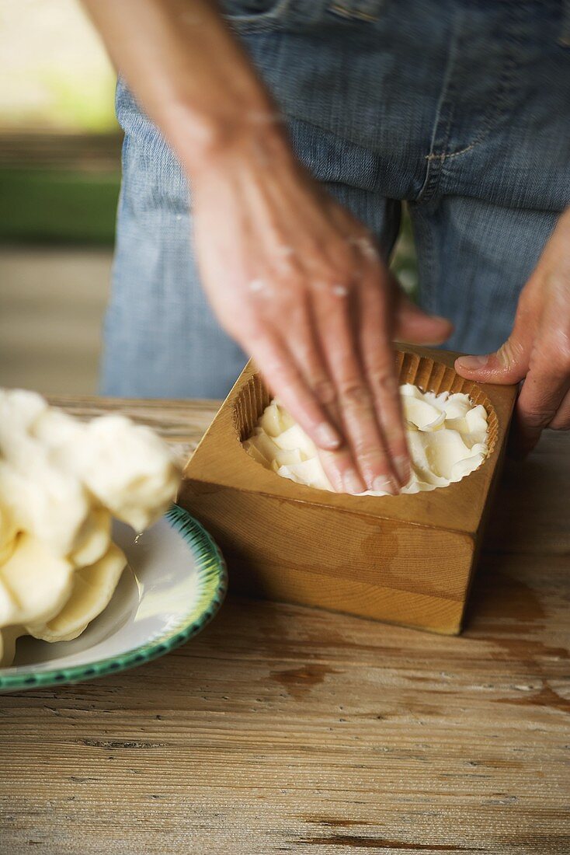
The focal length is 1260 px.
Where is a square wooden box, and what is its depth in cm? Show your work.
Location: (345, 528)
Endpoints: (178, 500), (481, 528)
Span in the image = sqrt((481 - 178)^2 + (528 - 500)^2) = 304 px
Physical span ≈ 14.0 cm
Depth = focal length * physical span / span in the image = 1260 * 14.0 / 304 = 58.0 cm
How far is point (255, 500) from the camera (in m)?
0.57
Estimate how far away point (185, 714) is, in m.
0.55
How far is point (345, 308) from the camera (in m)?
0.57
